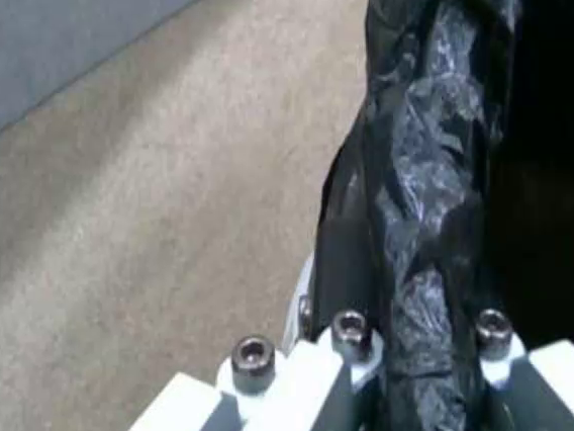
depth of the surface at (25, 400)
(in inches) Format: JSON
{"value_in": 16.8}
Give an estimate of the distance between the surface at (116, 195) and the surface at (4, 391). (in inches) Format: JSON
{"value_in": 6.2}
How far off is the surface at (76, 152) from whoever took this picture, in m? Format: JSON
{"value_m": 0.529}
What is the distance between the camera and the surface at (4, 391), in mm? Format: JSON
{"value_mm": 430}
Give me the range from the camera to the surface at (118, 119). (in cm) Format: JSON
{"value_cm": 54.9}
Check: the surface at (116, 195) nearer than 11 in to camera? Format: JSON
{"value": false}
